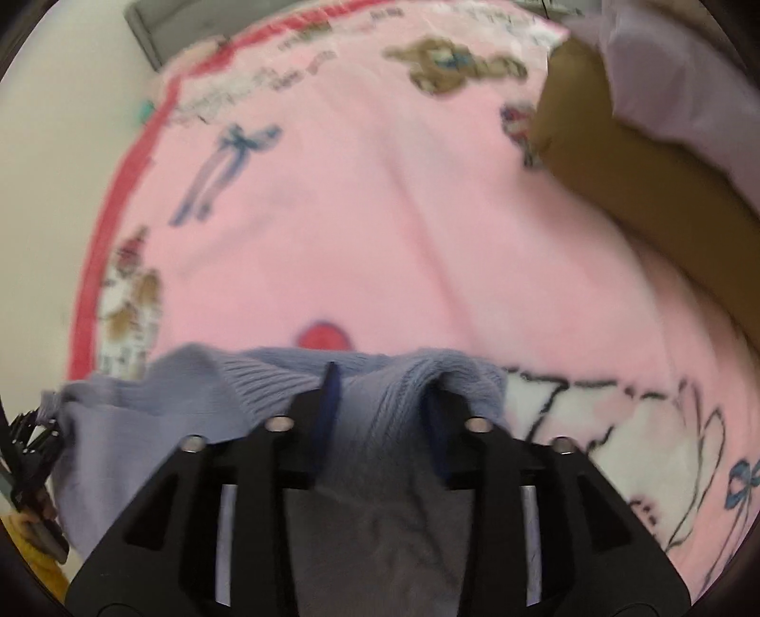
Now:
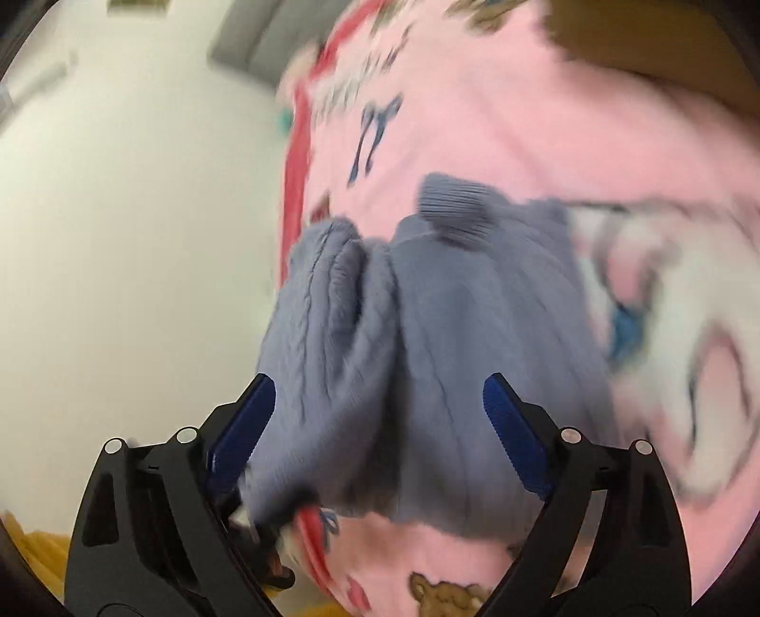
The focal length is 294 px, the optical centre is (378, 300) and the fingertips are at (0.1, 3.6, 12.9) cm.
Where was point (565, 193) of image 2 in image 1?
[493, 351]
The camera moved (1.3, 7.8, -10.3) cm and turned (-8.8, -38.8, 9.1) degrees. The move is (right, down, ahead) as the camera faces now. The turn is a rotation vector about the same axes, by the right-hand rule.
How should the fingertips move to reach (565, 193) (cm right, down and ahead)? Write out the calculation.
Same point in image 1: (493, 351)
Lens distortion: too large to triangulate
Depth ~ 19.2 cm
Right of the camera ~ 15.2 cm
Down from the camera ~ -8.7 cm
Offset = (right, down, depth) - fingertips = (15.2, -8.7, 19.2) - (0.1, 3.6, 12.9) = (15.1, -12.3, 6.3) cm
Between the fingers? no
